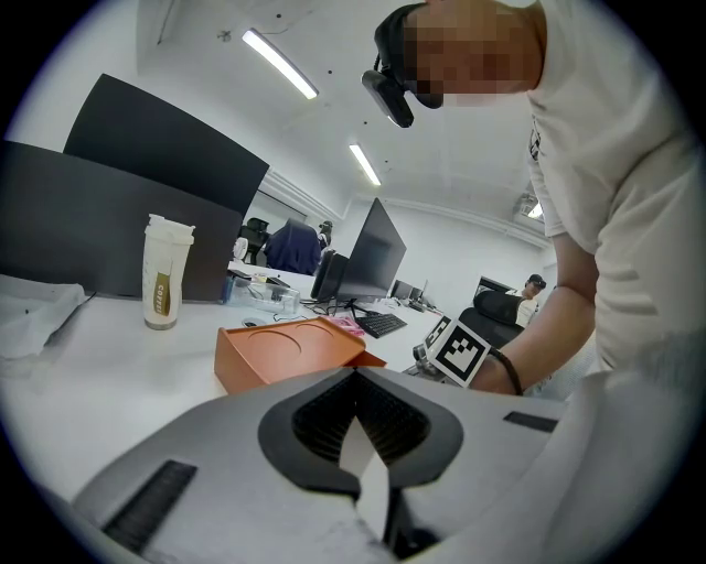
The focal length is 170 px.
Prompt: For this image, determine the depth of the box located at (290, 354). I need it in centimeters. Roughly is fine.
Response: 23

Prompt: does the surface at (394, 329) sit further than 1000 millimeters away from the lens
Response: No.

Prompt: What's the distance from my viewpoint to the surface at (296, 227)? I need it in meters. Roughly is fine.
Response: 1.38

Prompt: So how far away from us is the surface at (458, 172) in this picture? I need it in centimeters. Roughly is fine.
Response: 253

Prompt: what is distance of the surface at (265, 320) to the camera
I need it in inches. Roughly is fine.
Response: 17

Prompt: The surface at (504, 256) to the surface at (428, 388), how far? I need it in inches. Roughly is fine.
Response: 168

